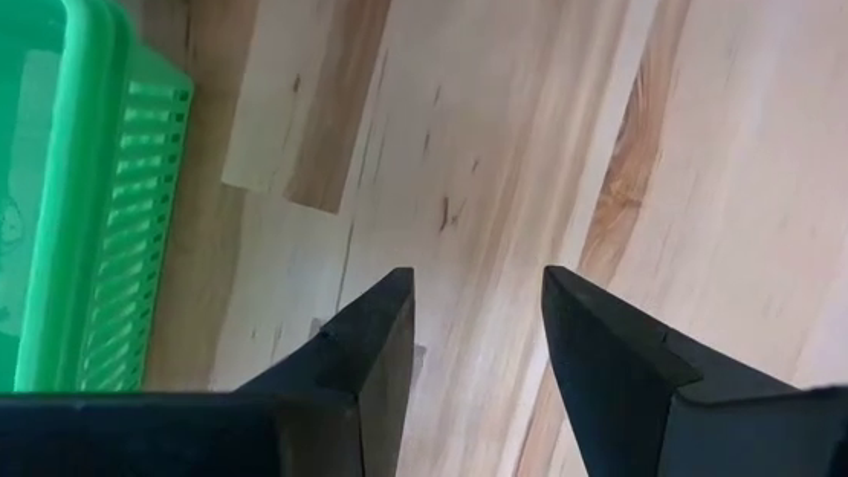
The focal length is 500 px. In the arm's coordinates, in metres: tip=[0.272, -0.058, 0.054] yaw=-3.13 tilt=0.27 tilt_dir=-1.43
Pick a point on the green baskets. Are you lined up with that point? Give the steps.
Green baskets: at (55, 202)
Going straight down, the gripper lands at: (475, 242)
Gap right in the picture ≈ -0.098 m
Gap up in the picture ≈ 0.019 m
Picture right, in the arm's axes = (cos(yaw), sin(yaw)) = (cos(-3.13), sin(-3.13)) = (-1.000, -0.012)
Picture up, in the arm's axes = (-sin(yaw), cos(yaw)) = (0.012, -1.000)
Move = gap right · picture right + gap up · picture up = -0.098 · (-1.000, -0.012) + 0.019 · (0.012, -1.000) = (0.098, -0.018) m
Target = tip + move = (0.272, -0.058) + (0.098, -0.018) = (0.370, -0.076) m
Distance to move = √(0.098² + (-0.018)²) = 0.100 m
Lined up (within 0.02 m)? 0.100 ≥ 0.02, so no
